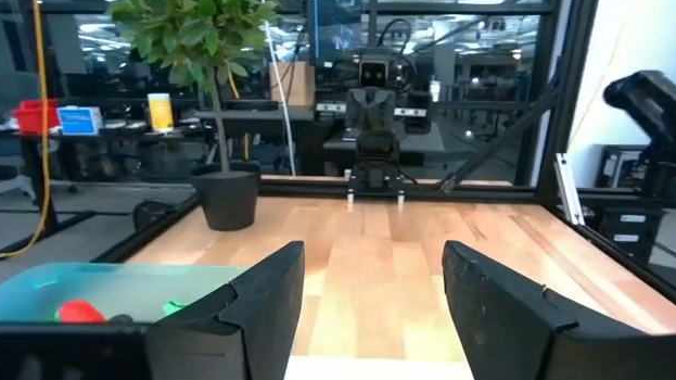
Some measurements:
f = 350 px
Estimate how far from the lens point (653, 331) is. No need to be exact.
36 cm

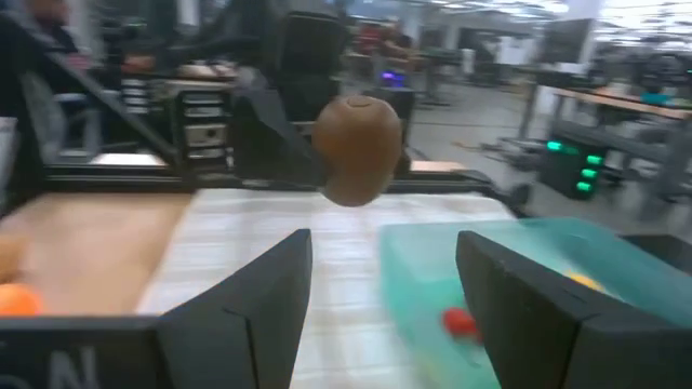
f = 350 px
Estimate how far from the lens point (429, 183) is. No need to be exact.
64 cm

